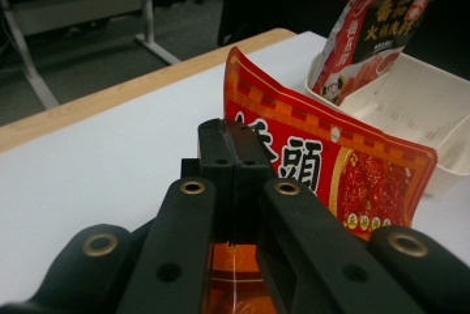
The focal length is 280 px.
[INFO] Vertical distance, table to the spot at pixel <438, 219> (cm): 0.0
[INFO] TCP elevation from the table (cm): 19.5
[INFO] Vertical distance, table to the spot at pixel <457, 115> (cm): 5.1
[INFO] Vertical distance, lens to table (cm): 26.9
